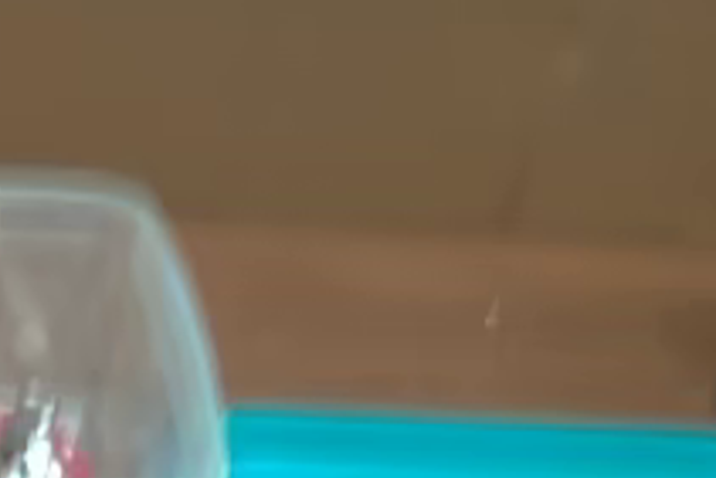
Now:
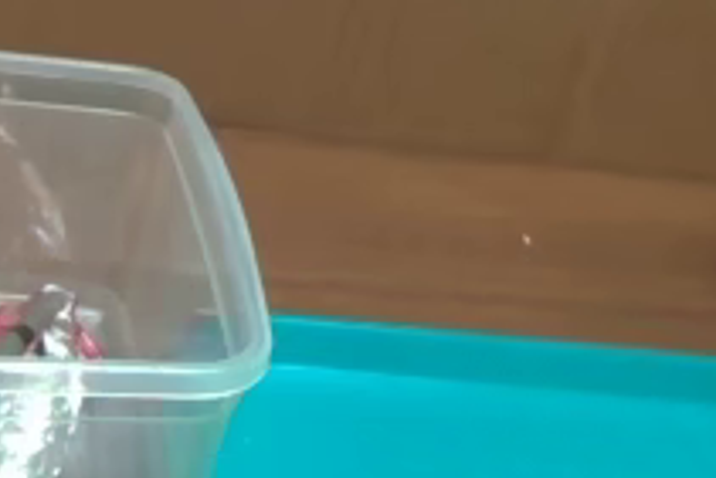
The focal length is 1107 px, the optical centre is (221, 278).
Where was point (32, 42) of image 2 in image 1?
[12, 144]
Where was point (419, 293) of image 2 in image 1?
[386, 377]
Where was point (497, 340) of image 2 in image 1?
[458, 426]
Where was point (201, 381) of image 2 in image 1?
out of view
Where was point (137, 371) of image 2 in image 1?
out of view
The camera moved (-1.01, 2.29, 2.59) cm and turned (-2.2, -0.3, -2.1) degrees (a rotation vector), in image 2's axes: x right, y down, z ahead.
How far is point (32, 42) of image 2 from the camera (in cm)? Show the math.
Match in image 1: (12, 144)
Lens distortion: small
With the camera's turn undone = (12, 144) rotated by (2.2, 0.3, 2.1) degrees = (23, 93)
Parallax in y = 93 − 42 = 51 px
Pixels from centre = 93 − 278 = -185 px
Depth = (focal length × move down − pixels from centre × move ahead) ÷ parallax = (1107 × 2.29 − (-185) × 2.59) ÷ 51 = (2535.03 − (-479.15)) ÷ 51 = 3014.18 ÷ 51 = 59.1 cm
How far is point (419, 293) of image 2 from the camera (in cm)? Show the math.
Match in image 1: (386, 377)
Lens distortion: small
With the camera's turn undone = (386, 377) rotated by (2.2, 0.3, 2.1) degrees = (389, 340)
Parallax in y = 340 − 293 = 47 px
Pixels from centre = 340 − 278 = 62 px
Depth = (focal length × move down − pixels from centre × move ahead) ÷ parallax = (1107 × 2.29 − 62 × 2.59) ÷ 47 = (2535.03 − 160.58) ÷ 47 = 2374.45 ÷ 47 = 50.5 cm
